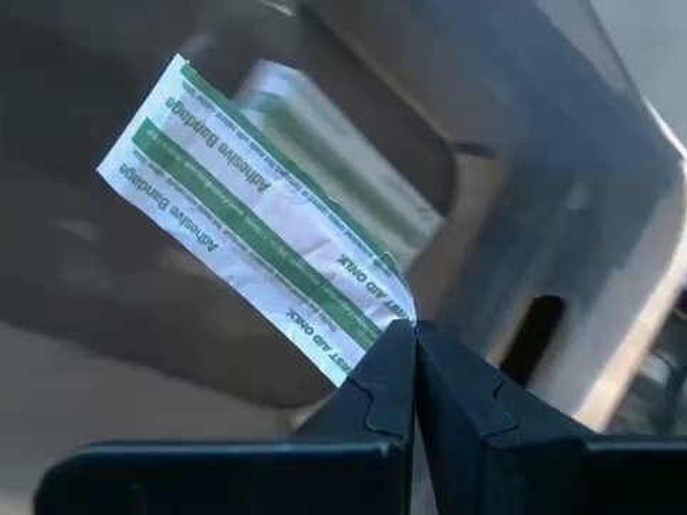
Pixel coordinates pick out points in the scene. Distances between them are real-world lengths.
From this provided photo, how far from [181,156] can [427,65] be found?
9.1cm

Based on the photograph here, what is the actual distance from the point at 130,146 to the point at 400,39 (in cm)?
9.1

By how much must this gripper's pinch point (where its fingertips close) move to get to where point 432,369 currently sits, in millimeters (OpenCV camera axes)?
(-1, 1, -28)

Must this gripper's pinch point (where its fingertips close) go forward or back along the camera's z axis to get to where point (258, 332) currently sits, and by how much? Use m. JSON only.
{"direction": "forward", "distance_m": 0.057}

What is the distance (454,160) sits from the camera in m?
0.18

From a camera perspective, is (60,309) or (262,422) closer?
(60,309)

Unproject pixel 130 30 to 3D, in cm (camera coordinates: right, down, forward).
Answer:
(-5.4, -5.8, 12.1)

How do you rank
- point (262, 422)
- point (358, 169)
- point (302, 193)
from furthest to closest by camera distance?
point (262, 422) → point (358, 169) → point (302, 193)

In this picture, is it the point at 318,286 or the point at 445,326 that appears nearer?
the point at 318,286

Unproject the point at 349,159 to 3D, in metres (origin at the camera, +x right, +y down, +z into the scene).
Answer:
(0.002, -0.032, 0.155)

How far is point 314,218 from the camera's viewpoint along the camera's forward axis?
117mm

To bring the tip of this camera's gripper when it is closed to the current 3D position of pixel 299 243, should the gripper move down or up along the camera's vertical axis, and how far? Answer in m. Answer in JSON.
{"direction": "up", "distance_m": 0.022}

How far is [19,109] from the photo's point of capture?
0.12m

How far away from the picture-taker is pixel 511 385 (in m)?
0.07

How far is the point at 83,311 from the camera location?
13.8cm

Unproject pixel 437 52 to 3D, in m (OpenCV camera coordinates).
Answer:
(0.032, -0.071, 0.160)

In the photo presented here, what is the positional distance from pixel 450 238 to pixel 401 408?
13.0 centimetres

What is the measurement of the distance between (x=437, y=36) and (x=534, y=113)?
2.23 inches

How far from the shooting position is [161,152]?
0.12 meters

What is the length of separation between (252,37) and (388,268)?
0.251 feet

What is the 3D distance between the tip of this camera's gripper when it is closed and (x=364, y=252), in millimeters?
25

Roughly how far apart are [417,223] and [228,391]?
0.299 feet

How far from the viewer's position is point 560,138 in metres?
0.20

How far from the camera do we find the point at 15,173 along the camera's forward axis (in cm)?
12.1

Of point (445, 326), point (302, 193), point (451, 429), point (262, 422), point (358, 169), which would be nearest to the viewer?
point (451, 429)

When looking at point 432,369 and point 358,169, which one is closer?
point 432,369

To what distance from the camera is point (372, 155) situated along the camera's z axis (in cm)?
15.8
